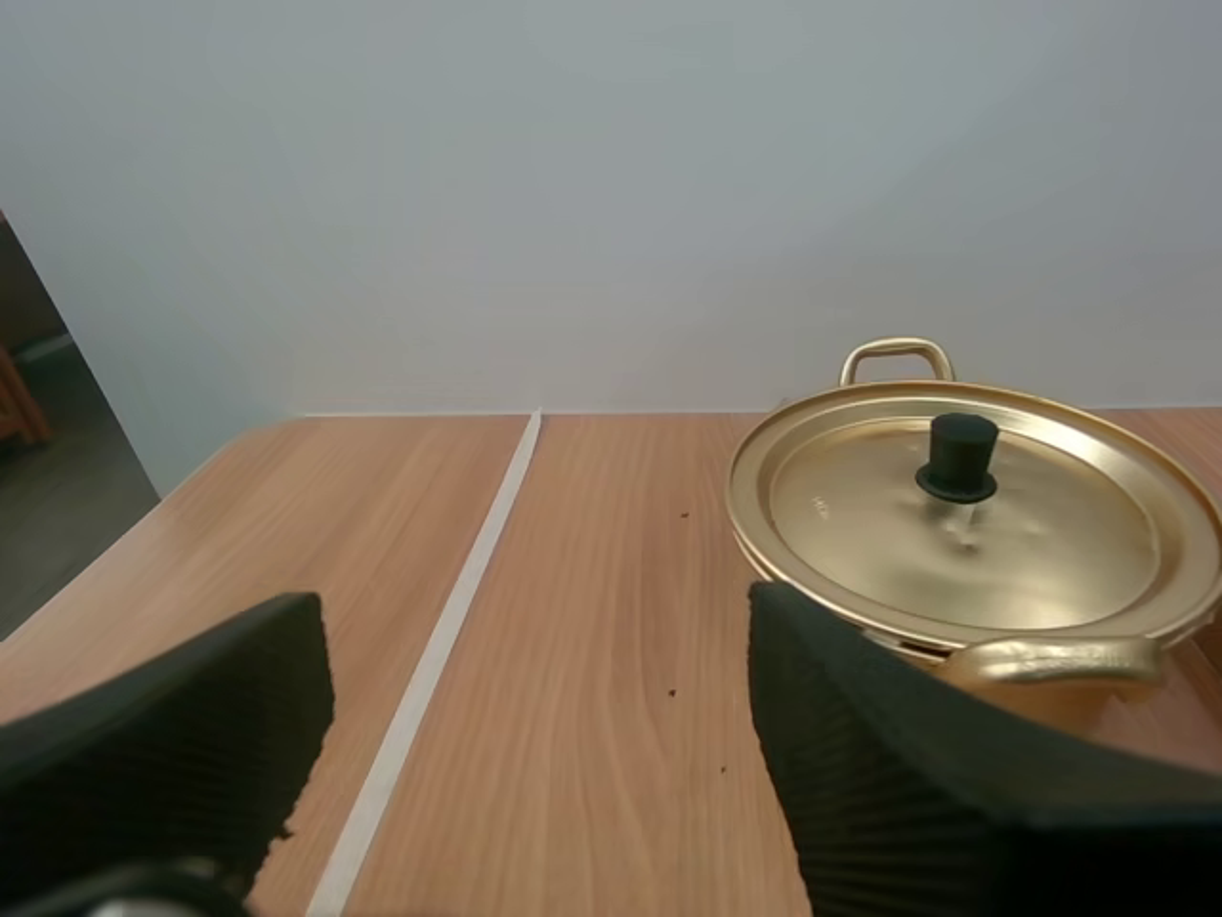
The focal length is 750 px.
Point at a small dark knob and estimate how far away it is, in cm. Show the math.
Pixel: (957, 476)
Opposite edges: (955, 501), (959, 413)
Apparent span = sqrt((959 - 955)^2 + (501 - 413)^2) = 88 px
Physical span: about 3.2 cm
Distance from the camera = focal length * physical span / apparent span = 750 * 3.2 / 88 = 27.3 cm
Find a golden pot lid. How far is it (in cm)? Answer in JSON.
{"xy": [1083, 535], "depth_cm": 25.2}
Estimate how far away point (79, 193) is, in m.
0.47
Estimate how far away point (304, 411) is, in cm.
54.2
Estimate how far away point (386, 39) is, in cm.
39.9
